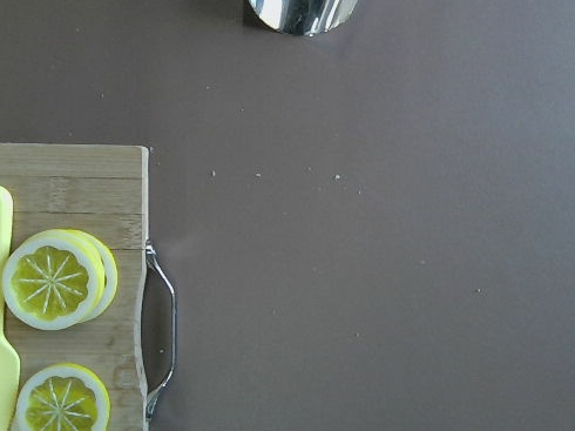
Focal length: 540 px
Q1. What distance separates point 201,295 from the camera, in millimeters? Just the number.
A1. 358

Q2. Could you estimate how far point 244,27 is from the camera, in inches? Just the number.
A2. 13.6

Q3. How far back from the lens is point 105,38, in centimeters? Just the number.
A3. 33.8

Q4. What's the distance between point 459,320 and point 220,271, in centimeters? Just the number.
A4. 16.4

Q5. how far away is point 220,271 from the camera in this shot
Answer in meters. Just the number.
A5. 0.357

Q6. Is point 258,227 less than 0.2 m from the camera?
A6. No.

